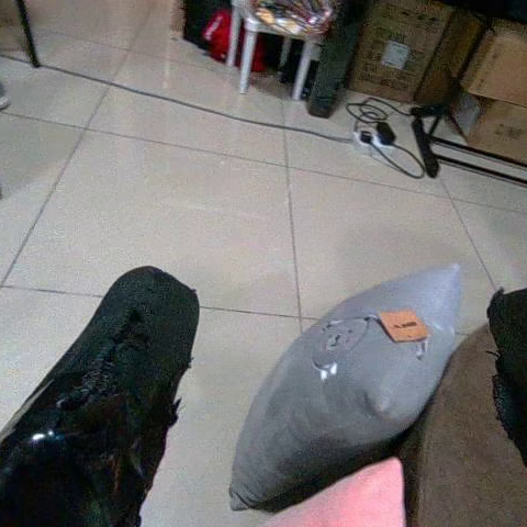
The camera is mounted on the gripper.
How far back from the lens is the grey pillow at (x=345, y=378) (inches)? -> roughly 17.5 in
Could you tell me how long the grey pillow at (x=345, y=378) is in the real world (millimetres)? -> roughly 469 mm
